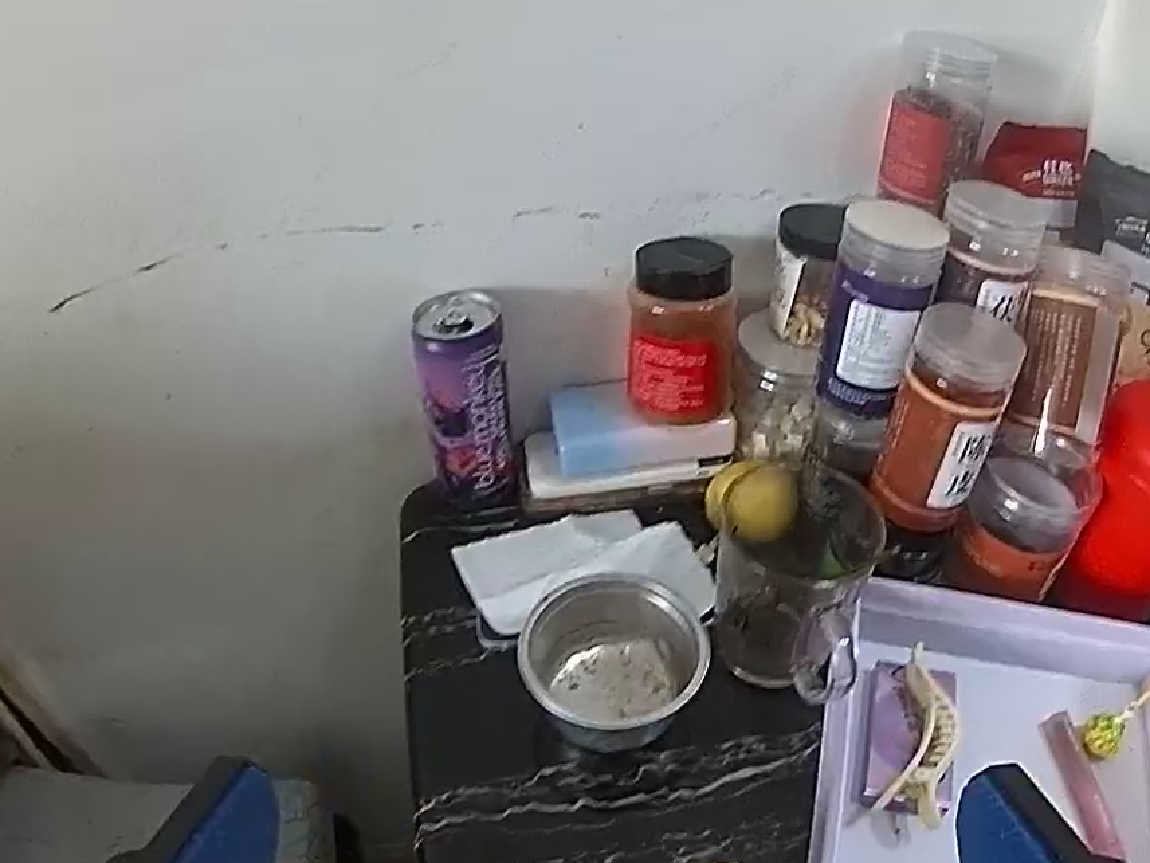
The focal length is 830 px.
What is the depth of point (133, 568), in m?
0.60
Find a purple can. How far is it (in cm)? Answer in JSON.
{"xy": [463, 396], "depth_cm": 49.0}
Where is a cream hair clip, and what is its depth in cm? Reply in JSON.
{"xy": [934, 732], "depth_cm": 40.9}
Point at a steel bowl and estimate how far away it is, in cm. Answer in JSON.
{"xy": [615, 665], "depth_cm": 47.3}
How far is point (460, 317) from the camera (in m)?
0.48
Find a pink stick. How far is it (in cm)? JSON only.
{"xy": [1084, 785], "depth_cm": 39.9}
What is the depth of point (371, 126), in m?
0.41
